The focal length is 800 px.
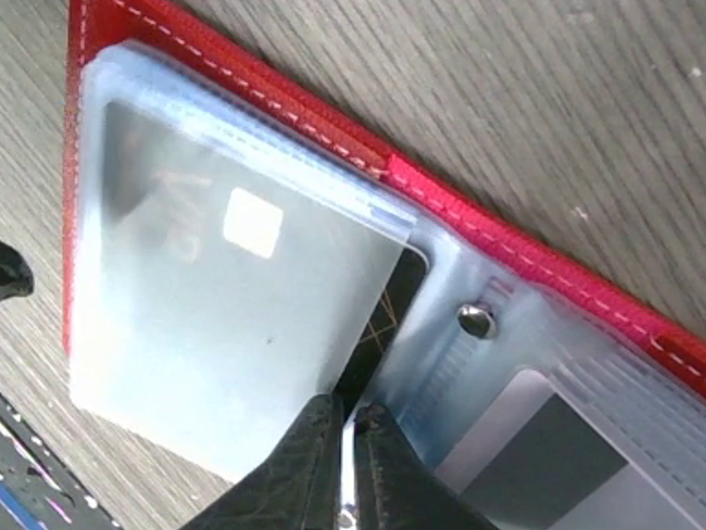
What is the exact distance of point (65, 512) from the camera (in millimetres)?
278

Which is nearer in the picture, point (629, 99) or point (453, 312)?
point (629, 99)

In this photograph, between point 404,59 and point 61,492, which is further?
point 61,492

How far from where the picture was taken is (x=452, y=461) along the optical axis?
121 millimetres

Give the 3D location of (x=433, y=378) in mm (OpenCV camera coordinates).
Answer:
(13, 18, 127)

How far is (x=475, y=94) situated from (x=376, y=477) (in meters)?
0.05

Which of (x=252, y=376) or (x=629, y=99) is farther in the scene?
(x=252, y=376)

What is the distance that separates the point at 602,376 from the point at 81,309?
0.10 m

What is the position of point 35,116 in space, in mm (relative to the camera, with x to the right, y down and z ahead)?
(-61, -29, 156)

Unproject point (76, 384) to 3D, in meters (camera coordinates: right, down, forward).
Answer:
(-0.060, 0.026, 0.173)

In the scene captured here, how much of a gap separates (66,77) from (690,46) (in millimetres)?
105

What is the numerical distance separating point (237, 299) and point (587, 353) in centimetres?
5.9

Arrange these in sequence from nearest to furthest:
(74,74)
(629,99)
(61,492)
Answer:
(629,99) < (74,74) < (61,492)

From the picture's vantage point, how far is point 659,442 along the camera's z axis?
100mm

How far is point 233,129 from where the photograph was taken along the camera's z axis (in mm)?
116

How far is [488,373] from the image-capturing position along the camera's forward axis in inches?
4.56

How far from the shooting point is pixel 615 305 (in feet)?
0.35

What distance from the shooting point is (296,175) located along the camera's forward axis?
0.377 feet

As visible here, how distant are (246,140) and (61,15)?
0.05 metres

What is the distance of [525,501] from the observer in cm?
11.3

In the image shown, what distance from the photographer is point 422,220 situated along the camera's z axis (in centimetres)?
11.2

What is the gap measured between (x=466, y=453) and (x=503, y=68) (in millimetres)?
56

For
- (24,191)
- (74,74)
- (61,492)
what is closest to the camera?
(74,74)
